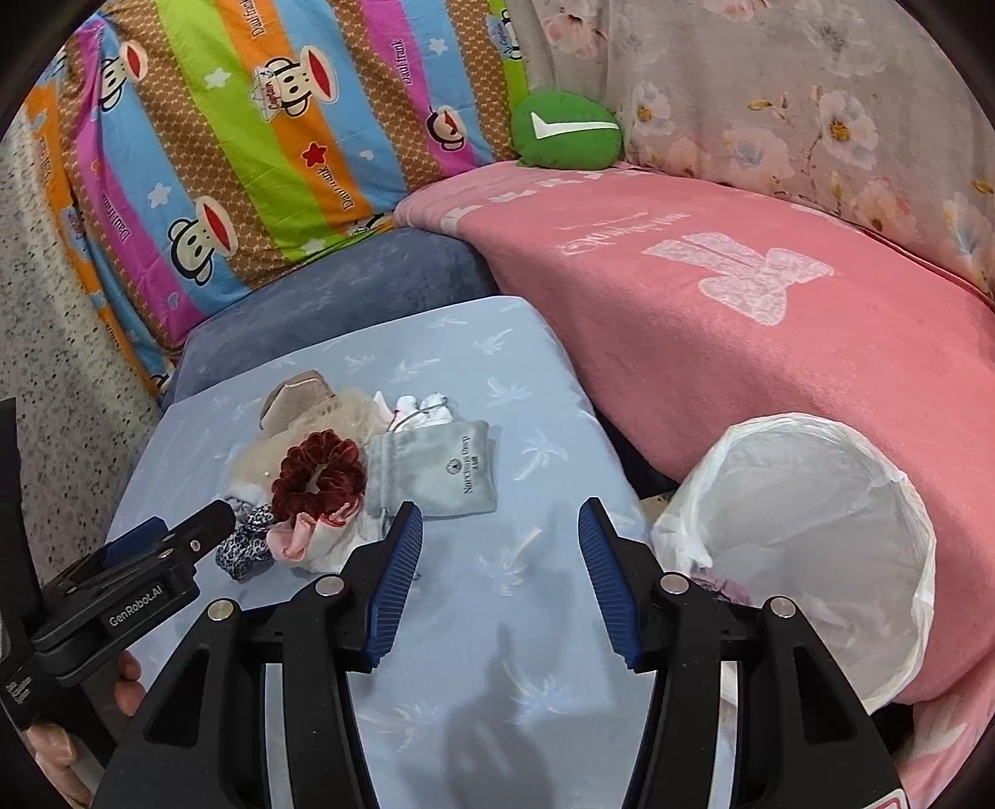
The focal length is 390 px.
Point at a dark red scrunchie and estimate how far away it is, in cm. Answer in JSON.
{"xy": [340, 484], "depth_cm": 25.7}
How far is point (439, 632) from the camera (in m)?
0.211
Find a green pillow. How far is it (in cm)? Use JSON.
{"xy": [558, 130], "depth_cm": 91.8}
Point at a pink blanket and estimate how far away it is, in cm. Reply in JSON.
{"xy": [703, 307], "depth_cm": 34.6}
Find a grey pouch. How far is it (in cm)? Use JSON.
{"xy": [436, 467], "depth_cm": 28.7}
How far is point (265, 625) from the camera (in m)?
0.067
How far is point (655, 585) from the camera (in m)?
0.076
